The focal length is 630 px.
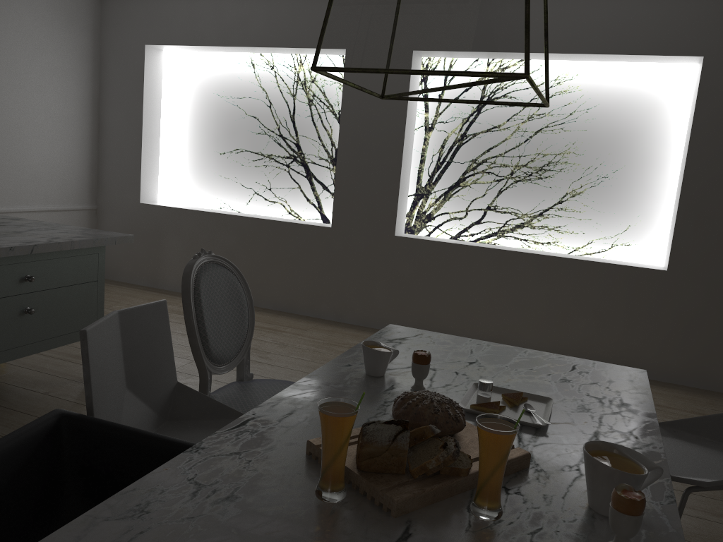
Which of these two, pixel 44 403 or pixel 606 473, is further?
pixel 44 403

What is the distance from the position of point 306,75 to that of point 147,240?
6.17ft

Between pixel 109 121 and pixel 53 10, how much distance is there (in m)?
0.90

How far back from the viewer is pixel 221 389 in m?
2.05

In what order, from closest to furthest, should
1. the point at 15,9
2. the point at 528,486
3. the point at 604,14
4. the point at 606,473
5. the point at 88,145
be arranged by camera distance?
1. the point at 606,473
2. the point at 528,486
3. the point at 604,14
4. the point at 15,9
5. the point at 88,145

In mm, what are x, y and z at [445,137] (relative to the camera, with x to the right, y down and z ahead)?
(617, -987, 4618)

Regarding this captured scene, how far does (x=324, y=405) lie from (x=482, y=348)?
113cm

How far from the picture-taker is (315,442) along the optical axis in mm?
1199

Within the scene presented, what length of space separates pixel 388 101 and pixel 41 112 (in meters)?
2.62

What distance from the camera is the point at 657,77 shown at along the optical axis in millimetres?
4074

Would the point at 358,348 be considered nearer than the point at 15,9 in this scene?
Yes

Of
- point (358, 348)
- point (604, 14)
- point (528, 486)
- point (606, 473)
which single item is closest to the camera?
point (606, 473)

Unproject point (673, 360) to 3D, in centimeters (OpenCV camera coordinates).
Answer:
(193, 55, 386)

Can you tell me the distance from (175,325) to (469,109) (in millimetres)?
2559

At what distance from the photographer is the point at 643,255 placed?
4.23 metres

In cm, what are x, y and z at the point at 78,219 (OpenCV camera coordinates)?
(-235, -43, 518)

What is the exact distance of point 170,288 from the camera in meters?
5.18

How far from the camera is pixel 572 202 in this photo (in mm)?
4351

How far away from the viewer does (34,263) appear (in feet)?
8.53

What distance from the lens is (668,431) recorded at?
191cm

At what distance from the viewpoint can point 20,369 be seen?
122 inches

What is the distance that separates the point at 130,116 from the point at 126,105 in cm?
10

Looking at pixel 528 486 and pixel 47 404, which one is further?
pixel 47 404
